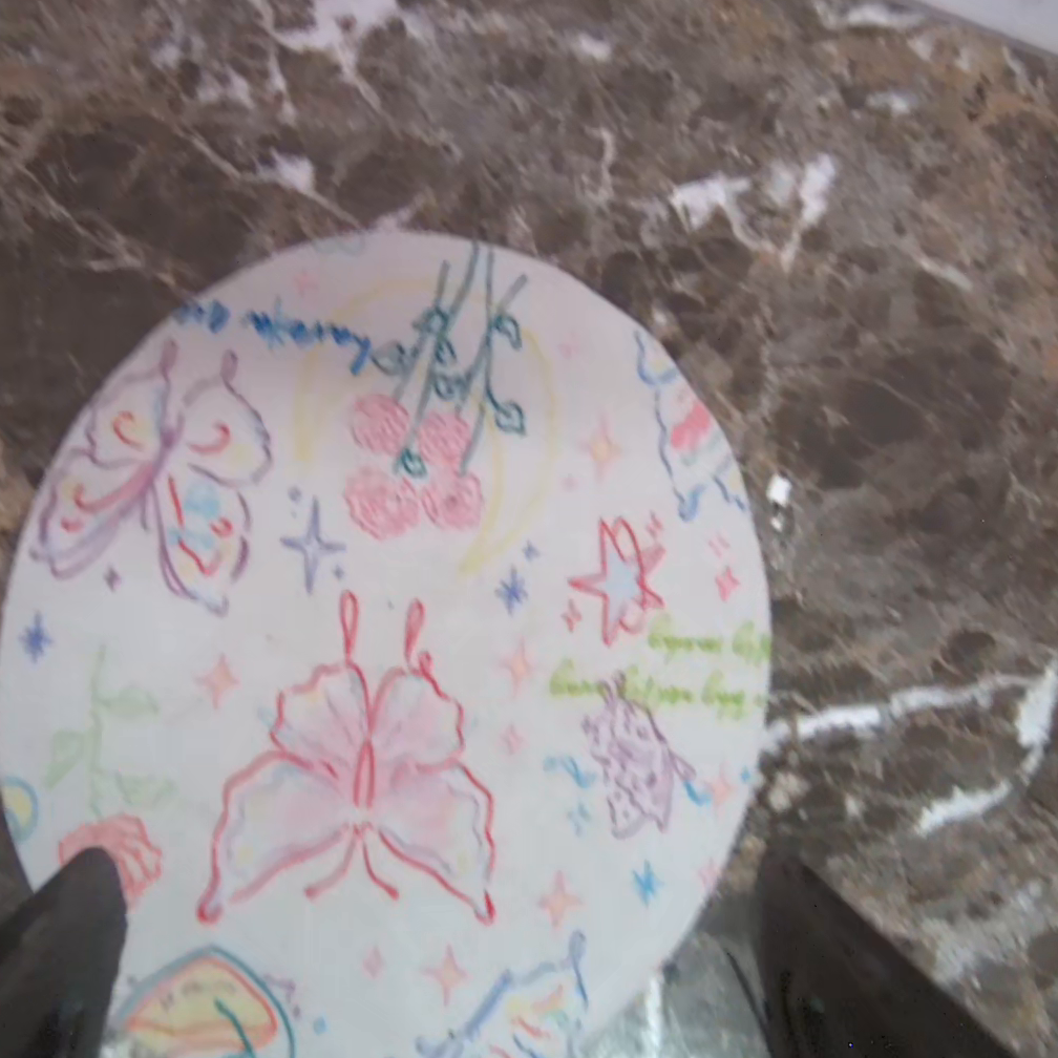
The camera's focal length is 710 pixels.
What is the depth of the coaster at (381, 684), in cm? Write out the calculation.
True size ≈ 17.0 cm
Edges: (1, 634), (763, 713)
Size in the image = √((763 − 1)² + (713 − 634)²) = 766 px
Distance from the camera = focal length × true size / size in the image = 710 × 17.0 / 766 = 15.8 cm
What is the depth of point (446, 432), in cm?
15.6
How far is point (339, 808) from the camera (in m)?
0.154
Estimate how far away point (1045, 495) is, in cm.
18.7
